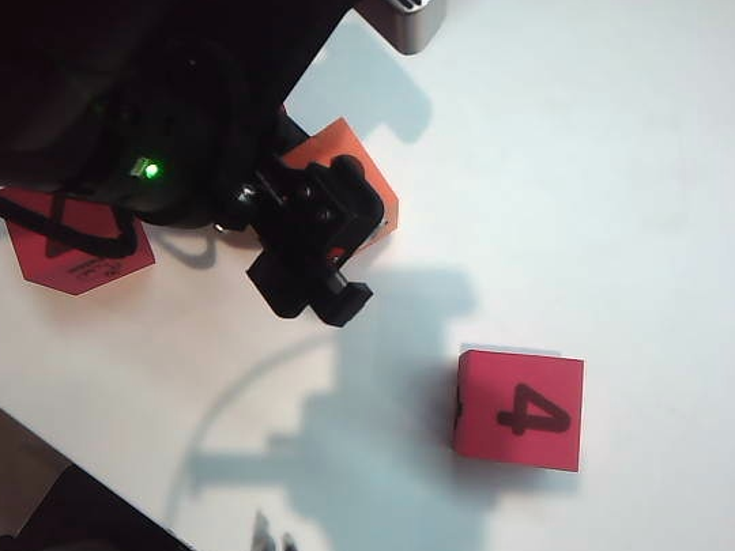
Q: Across the image, toward the red block at (519, 402), which way does the orange block at (336, 140) need to go? Left or right?
A: right
Q: Is the red block at (519, 402) more than 2 centimetres wide from edge to edge? Reply YES or NO.
A: YES
Q: Toward the red block at (519, 402), does the orange block at (336, 140) need to move up or down in the image?
A: down
